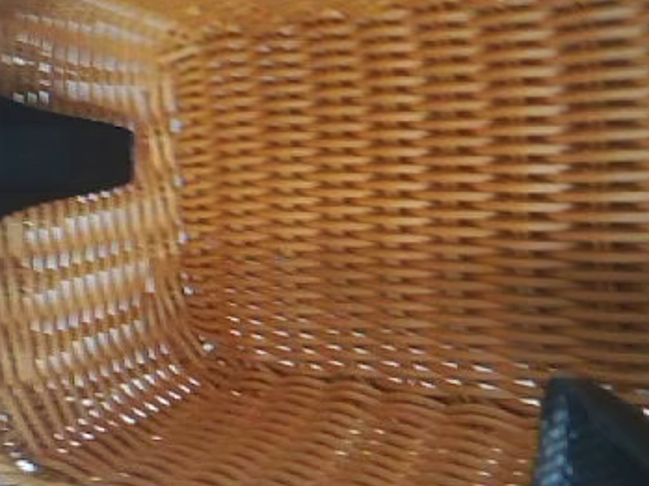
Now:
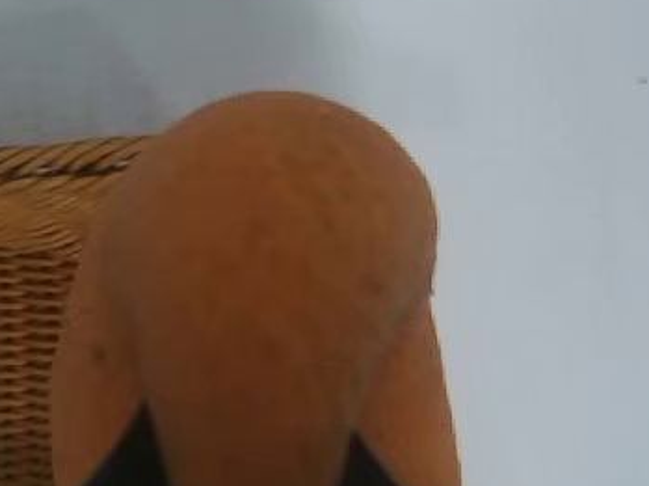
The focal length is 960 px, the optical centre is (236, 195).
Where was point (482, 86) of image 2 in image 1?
out of view
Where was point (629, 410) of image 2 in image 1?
out of view
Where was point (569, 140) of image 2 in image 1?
out of view
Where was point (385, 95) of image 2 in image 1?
out of view
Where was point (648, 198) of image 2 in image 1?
out of view
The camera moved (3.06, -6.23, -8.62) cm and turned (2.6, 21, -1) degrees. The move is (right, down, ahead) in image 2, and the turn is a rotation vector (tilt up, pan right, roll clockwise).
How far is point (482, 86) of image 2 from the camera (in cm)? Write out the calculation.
Same point in image 1: out of view, so can't triangulate
Estimated depth ≈ 30.7 cm
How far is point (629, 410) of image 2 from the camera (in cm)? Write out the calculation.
Same point in image 1: out of view, so can't triangulate
Estimated depth ≈ 29.1 cm
